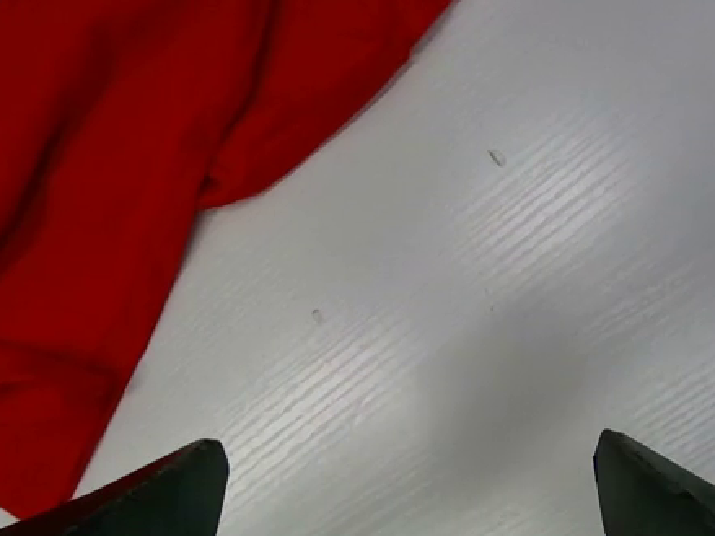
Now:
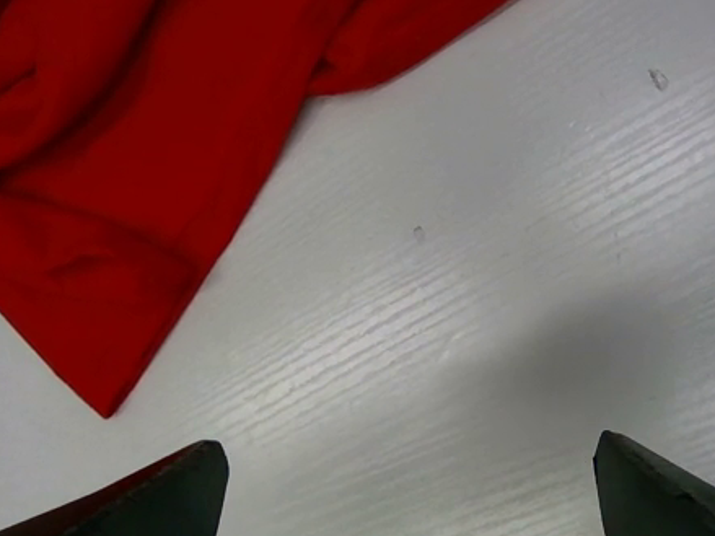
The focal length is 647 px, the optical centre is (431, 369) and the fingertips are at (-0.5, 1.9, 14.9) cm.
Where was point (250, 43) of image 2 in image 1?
[138, 171]
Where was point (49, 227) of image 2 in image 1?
out of view
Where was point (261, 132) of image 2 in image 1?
[160, 247]
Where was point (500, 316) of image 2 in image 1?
[402, 376]
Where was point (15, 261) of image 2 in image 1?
out of view
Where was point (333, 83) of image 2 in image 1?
[219, 196]
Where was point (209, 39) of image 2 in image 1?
[100, 173]
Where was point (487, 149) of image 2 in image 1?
[365, 233]
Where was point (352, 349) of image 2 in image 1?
[274, 428]
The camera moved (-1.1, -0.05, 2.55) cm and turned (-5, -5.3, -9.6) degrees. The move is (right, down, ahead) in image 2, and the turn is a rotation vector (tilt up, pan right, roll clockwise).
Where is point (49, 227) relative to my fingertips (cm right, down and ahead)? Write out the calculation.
Same point in image 1: out of view, so can't triangulate
Depth by eye ≈ 25.2 cm
Right of the camera ≈ -15.1 cm
Down from the camera ≈ -5.6 cm
Offset = (right, down, depth) - fingertips = (-15.1, -5.6, 25.2) - (-0.5, 1.9, 14.9) = (-14.6, -7.5, 10.3) cm
Would the fingertips close on that exact spot? no
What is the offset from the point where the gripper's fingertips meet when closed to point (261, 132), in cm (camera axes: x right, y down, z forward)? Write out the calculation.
Same point in image 1: (160, 247)
Lens distortion: small
With the camera's turn undone = (160, 247) rotated by (5, 5.3, 9.6) degrees = (251, 154)
Disparity in y = 154 - 132 = 22 px
Pixels from centre = 154 - 369 = -215 px
Depth = (focal length · move down - pixels from centre · move ahead) / disparity = (647 · (-0.05) - (-215) · 2.55) / 22 = (-32.35 - (-548.25)) / 22 = 515.9 / 22 = 23.4 cm
Right of the camera = (x - centre x) · depth / focal length = (261 - 431) · 23.4 / 647 = -6.1 cm
Down from the camera = (y - centre y) · depth / focal length = (132 - 369) · 23.4 / 647 = -8.6 cm
Offset = (right, down, depth) - fingertips = (-6.1, -8.6, 23.4) - (-0.5, 1.9, 14.9) = (-5.6, -10.5, 8.5) cm
Would the fingertips close on that exact spot? no
